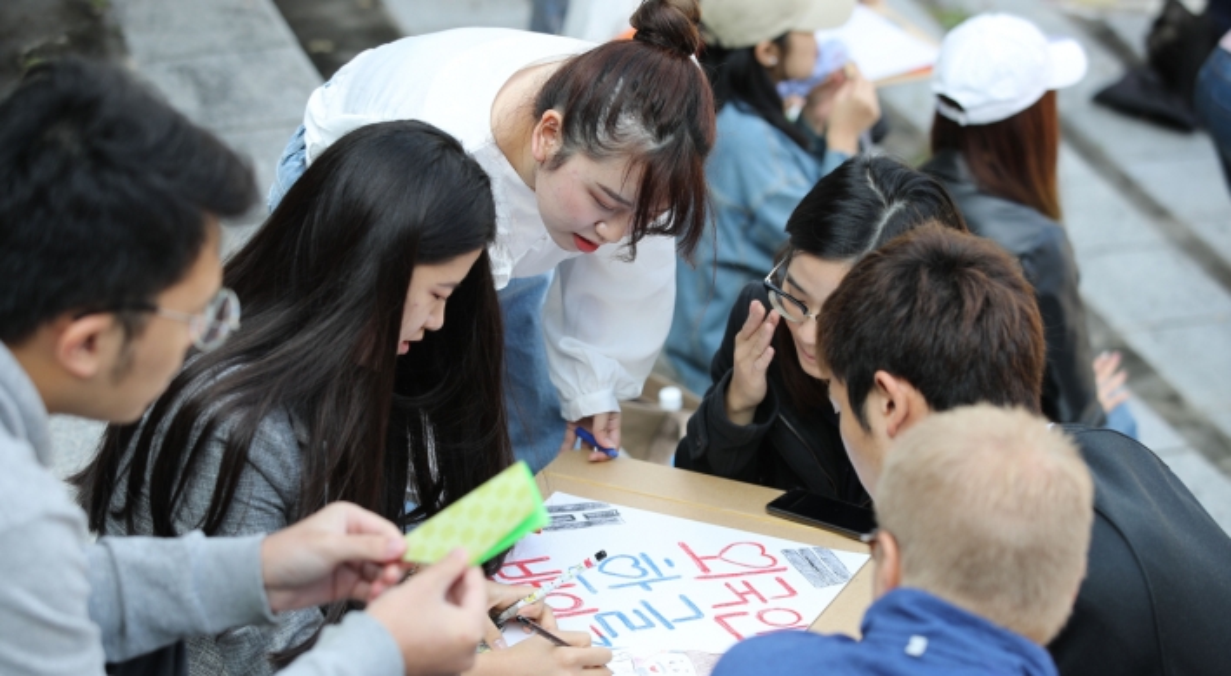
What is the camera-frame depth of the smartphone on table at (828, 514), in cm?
201.8
